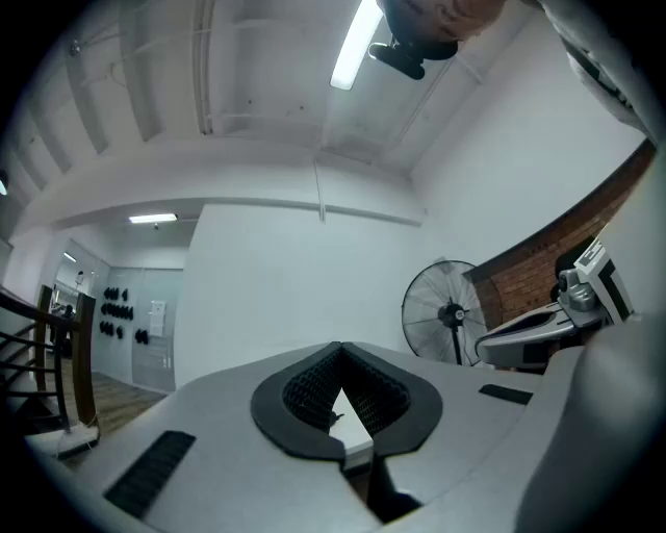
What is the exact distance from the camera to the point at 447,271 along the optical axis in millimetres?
1041

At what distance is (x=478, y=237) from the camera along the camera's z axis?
1.26 metres

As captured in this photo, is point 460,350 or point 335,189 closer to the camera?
point 460,350

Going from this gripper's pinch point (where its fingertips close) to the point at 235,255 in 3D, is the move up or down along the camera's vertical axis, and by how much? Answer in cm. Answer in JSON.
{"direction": "up", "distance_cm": 12.9}

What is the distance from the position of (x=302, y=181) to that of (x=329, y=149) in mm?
861

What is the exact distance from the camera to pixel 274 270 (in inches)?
41.62

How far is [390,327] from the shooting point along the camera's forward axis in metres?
1.13

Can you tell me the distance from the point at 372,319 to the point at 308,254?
2.247 ft

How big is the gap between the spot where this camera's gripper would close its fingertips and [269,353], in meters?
0.95

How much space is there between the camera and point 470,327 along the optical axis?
2.844ft

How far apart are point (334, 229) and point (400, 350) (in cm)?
113.7

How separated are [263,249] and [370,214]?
1.10m

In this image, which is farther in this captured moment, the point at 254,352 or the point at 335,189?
the point at 335,189

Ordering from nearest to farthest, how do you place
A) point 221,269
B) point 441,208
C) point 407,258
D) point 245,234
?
1. point 221,269
2. point 245,234
3. point 407,258
4. point 441,208

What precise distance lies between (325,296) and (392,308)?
22.23 inches

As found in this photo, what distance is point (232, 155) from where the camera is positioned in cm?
136.0

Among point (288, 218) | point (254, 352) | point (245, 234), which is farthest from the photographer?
point (288, 218)

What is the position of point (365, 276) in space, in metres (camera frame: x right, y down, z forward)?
(0.241, 0.084, 1.264)

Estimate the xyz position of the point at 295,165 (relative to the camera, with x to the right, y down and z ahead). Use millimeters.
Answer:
(-460, -1131, 1548)

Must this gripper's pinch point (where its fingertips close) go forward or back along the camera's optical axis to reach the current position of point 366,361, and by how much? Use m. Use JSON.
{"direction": "back", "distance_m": 0.030}

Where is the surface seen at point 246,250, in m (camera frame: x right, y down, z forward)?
(-0.657, -0.115, 1.052)

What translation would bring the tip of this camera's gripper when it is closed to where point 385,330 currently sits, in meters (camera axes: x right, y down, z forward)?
(0.364, 0.434, 0.997)

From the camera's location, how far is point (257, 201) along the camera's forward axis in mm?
1229

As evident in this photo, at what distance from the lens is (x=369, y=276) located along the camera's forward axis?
4.190 ft

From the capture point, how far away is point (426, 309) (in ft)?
3.40

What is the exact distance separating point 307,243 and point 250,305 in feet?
2.06

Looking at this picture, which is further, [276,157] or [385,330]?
[276,157]
